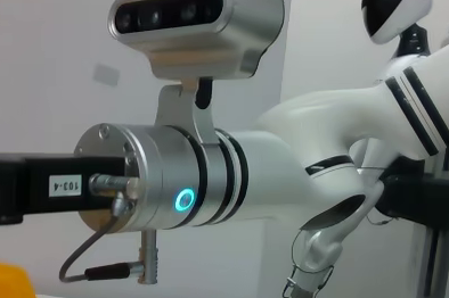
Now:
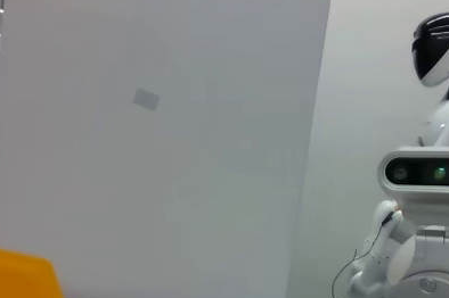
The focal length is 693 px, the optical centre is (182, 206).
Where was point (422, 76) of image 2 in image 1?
[372, 34]
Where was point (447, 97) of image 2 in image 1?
[397, 54]
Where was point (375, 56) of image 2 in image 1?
[324, 13]
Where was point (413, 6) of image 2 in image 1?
out of view
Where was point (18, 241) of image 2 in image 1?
out of view
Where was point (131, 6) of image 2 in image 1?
out of view
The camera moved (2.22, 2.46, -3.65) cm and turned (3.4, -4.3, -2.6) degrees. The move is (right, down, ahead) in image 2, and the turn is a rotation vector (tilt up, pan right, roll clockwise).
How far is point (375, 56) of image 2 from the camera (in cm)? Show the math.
Match in image 1: (324, 13)
Lens distortion: small
Corrected for the turn = (324, 13) rotated by (-3.4, 4.3, 2.6) degrees = (384, 61)
Parallax in x = 384 - 375 = 9 px, too small to triangulate
Depth ≈ 250.1 cm
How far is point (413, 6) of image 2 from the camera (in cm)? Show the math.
Match in image 1: out of view, so can't triangulate
Depth ≈ 246.6 cm
